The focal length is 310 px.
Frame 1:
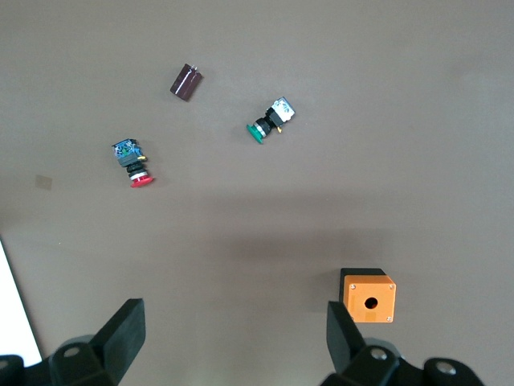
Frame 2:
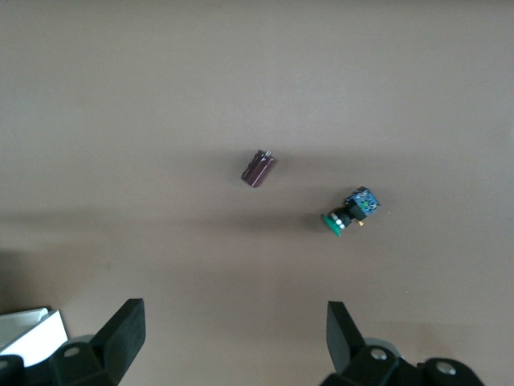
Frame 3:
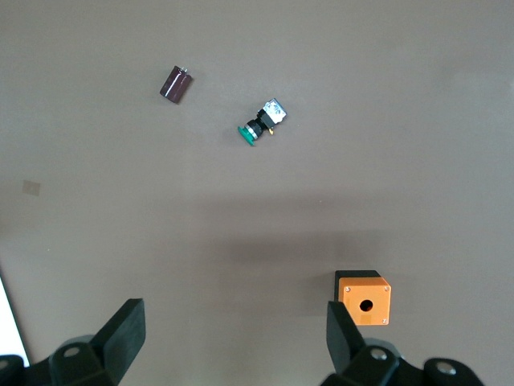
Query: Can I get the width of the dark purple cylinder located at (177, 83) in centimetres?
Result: 3 centimeters
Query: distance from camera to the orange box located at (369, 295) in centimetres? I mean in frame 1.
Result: 51 centimeters
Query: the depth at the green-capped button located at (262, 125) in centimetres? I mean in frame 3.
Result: 50 centimeters
